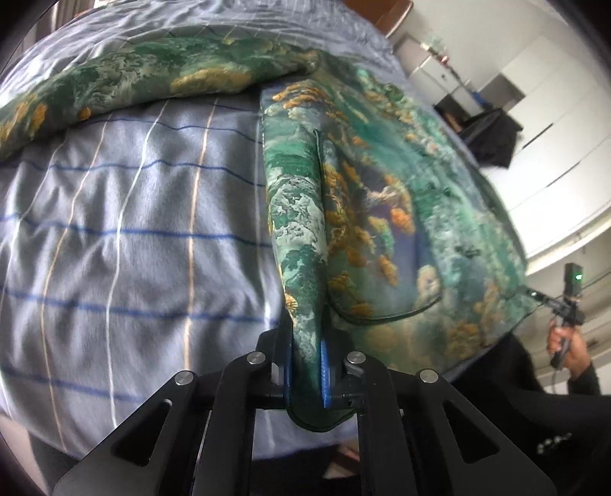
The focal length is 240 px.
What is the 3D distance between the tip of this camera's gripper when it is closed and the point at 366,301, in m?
0.045

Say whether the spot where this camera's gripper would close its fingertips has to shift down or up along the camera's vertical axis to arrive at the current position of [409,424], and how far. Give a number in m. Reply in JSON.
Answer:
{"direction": "down", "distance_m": 0.020}

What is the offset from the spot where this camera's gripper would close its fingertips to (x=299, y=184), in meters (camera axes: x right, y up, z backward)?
(-0.002, 0.077, -0.008)

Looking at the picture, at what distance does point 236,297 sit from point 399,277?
12.3 centimetres

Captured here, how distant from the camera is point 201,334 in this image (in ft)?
0.339

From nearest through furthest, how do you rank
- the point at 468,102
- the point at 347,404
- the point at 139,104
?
the point at 347,404 < the point at 139,104 < the point at 468,102

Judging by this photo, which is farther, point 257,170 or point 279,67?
point 279,67

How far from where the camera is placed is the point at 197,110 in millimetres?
167

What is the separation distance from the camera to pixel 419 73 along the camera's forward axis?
4.038 ft

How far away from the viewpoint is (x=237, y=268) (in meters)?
0.123

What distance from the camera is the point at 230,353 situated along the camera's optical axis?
10.7 cm

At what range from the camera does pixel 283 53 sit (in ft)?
0.675

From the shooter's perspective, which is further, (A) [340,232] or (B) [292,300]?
(A) [340,232]

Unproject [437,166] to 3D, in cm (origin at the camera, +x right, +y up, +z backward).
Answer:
(22.2, 14.6, -32.8)

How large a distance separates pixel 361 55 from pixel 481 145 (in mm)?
1549

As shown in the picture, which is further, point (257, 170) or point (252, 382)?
point (257, 170)

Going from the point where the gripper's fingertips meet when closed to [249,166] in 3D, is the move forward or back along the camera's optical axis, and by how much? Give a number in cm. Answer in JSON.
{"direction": "forward", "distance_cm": 2.9}

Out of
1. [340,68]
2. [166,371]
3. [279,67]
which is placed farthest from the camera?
[340,68]

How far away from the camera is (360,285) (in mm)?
152

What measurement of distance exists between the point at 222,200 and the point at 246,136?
2.81 inches

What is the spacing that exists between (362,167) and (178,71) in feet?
0.641

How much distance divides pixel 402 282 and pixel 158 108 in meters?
0.267

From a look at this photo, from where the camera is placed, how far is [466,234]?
10.42 inches

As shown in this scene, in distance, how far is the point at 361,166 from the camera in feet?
0.635

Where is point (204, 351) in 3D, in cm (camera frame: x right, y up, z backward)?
(-4.9, -4.8, -10.1)

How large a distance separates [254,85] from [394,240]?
8.52 inches

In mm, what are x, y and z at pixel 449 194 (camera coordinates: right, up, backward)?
(215, 89, -292)
